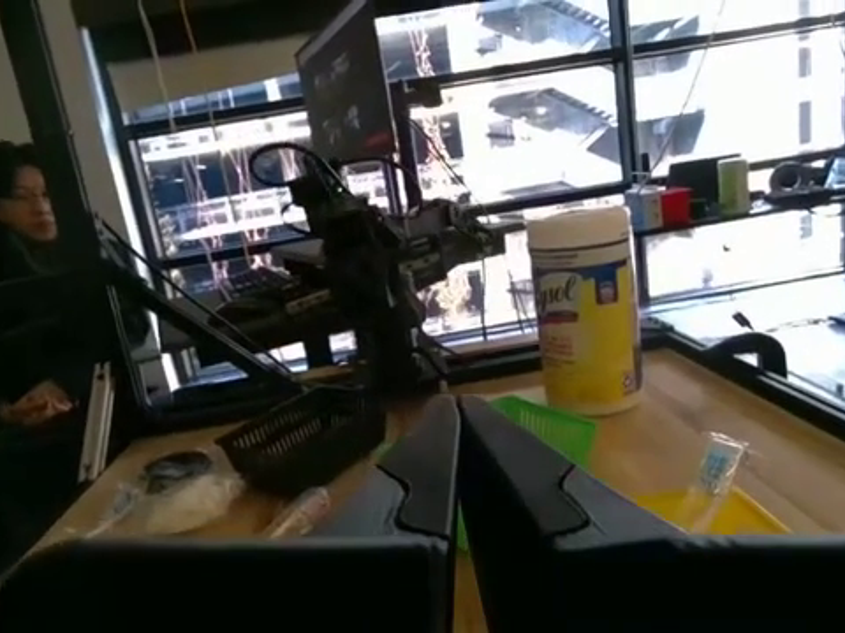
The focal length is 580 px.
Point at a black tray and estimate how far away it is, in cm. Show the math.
Position in the image: (289, 449)
Opposite edges: (243, 477), (377, 404)
Apparent size = √((377 - 243)² + (477 - 404)²) = 153 px
Physical size ≈ 15.4 cm
Depth = focal length · physical size / apparent size = 580 · 15.4 / 153 = 58.4 cm
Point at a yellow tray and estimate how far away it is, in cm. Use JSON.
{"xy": [743, 517], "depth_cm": 32.9}
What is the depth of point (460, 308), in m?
3.399
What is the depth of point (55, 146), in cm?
66.3
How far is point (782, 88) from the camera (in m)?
3.428
